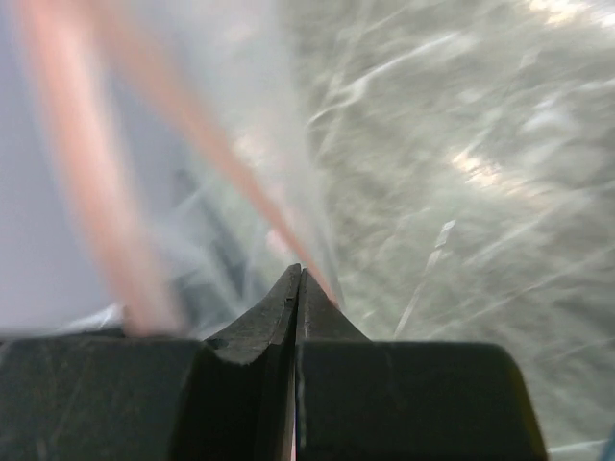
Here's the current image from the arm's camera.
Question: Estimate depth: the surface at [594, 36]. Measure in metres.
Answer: About 0.160 metres.

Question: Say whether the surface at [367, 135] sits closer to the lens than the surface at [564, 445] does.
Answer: No.

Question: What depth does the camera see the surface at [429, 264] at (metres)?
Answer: About 0.255 metres.

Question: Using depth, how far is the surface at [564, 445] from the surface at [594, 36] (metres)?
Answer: About 0.202 metres.

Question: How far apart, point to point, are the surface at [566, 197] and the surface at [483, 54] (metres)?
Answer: About 0.087 metres.

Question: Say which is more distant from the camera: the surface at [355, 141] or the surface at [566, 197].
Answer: The surface at [355, 141].

